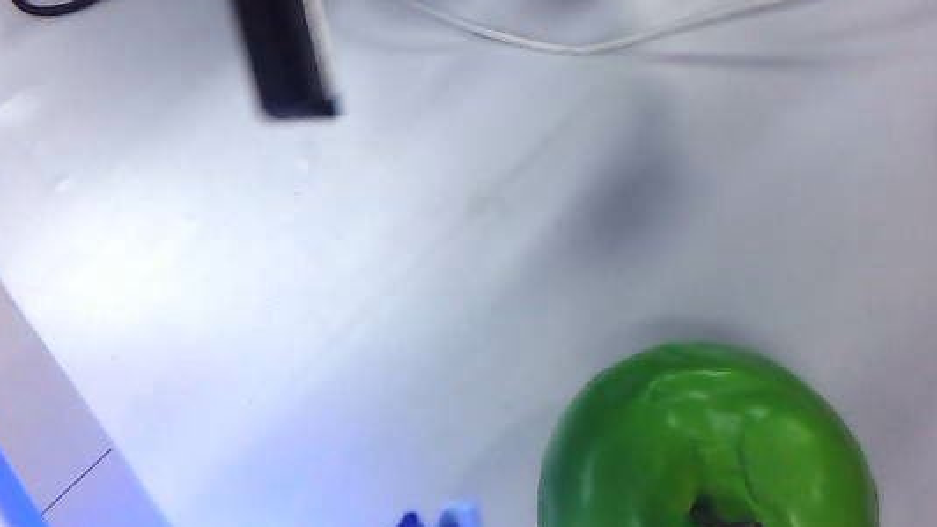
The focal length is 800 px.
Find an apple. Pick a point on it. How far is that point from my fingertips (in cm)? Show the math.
Where the fingertips would meet: at (426, 520), depth ≈ 9.6 cm
Apple: at (708, 503), depth ≈ 17.9 cm
Forward = object depth - fingertip depth = 17.9 - 9.6 = 8.3 cm
Right of the fingertips ≈ 5.5 cm
Down from the fingertips ≈ 2.8 cm
Distance = √(forward² + right² + down²) = √(8.3² + 5.5² + 2.8²) = 10.3 cm
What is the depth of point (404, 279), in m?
0.278
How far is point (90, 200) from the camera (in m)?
0.312
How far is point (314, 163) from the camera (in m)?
0.300
